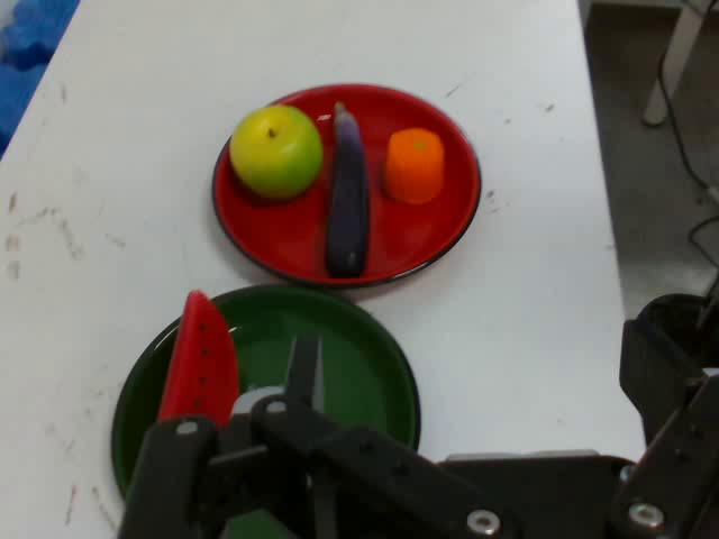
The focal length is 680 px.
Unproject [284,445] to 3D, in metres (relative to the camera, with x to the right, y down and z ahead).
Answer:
(-0.014, 0.032, 0.125)

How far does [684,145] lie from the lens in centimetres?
162.7

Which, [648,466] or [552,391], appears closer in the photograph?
[648,466]

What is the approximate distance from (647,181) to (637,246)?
0.647 feet

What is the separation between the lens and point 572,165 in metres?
0.662

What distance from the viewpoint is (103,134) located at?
0.701 meters

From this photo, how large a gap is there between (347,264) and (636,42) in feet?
5.298

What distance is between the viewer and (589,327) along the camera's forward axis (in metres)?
0.561

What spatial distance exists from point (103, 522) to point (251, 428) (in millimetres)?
409

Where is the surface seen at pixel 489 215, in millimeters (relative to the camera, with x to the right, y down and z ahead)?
(120, -50, 630)

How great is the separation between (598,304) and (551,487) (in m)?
0.494

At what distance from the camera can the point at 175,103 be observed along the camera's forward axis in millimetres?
725

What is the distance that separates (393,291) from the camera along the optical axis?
1.917 ft

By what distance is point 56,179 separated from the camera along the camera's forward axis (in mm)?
667

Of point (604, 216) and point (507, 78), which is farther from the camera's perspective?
point (507, 78)

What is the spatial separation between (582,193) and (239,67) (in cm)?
39.1

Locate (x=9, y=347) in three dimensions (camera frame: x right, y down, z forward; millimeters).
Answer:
(-288, 65, 564)

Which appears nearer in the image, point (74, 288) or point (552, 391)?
point (552, 391)

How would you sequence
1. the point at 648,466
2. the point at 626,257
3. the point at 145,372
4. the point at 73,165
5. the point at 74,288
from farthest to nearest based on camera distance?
the point at 626,257 > the point at 73,165 > the point at 74,288 > the point at 145,372 > the point at 648,466

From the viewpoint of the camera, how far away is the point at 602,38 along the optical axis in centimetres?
186.1

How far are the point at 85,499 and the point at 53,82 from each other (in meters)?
0.469

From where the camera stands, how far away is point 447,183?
63.6 centimetres

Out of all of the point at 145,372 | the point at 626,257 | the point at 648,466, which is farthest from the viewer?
the point at 626,257
